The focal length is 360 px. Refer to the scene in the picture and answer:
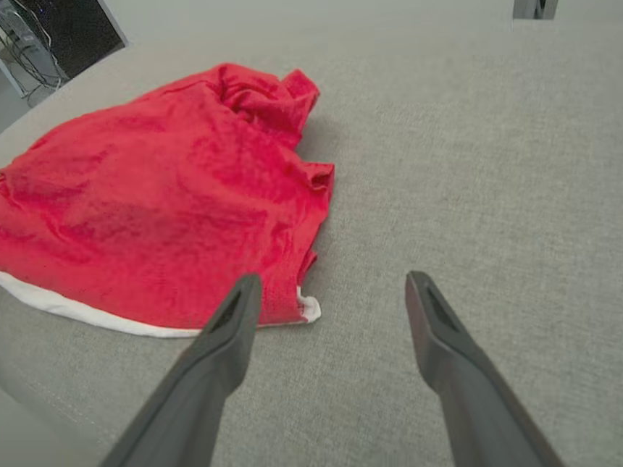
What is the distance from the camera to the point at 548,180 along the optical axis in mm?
202

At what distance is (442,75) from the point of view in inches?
11.71

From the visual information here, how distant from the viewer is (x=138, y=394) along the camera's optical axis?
7.91 inches

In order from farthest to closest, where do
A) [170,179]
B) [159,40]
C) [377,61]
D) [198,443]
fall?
[159,40] → [377,61] → [170,179] → [198,443]

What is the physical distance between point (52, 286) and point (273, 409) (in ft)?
0.592

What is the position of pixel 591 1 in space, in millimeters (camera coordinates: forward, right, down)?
(535, 434, -363)

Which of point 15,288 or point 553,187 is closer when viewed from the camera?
point 553,187

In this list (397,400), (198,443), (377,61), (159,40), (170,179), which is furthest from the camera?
(159,40)

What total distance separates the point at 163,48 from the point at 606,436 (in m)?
0.641

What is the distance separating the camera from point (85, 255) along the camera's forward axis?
250 millimetres

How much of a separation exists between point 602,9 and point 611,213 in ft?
1.884

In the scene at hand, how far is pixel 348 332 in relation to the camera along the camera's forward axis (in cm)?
18.6

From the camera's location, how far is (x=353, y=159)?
258 mm

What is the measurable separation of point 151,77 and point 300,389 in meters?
0.438

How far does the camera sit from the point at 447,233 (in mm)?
200

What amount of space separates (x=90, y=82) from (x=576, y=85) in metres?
0.595

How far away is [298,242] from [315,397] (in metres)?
0.081

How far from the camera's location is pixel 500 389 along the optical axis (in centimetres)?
6.5

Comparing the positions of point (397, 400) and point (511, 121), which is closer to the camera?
point (397, 400)

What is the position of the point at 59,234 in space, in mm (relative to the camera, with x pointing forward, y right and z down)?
(261, -180, 1)

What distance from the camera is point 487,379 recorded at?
0.223 ft

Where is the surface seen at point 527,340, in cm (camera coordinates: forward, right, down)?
(15.7, 9.9, 4.9)

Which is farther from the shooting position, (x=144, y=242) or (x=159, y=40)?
(x=159, y=40)
